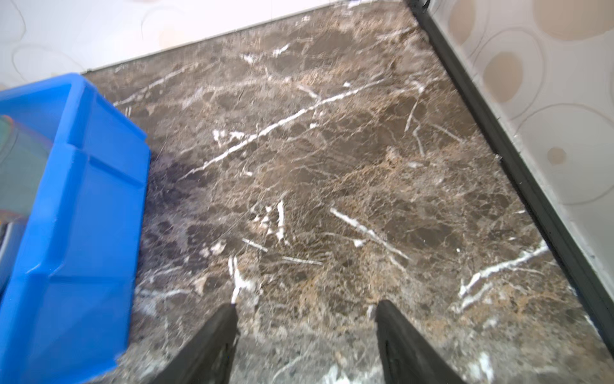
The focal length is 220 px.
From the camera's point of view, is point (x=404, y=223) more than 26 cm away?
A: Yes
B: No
B
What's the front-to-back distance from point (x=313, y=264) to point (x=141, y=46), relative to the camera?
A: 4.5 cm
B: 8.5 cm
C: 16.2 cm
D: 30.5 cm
C
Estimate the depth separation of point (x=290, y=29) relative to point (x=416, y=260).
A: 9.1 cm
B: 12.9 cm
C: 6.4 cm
B
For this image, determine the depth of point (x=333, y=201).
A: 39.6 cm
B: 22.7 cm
B
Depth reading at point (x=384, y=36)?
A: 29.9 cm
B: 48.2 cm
A
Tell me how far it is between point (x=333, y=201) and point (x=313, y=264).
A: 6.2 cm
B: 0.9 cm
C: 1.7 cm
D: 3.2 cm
A
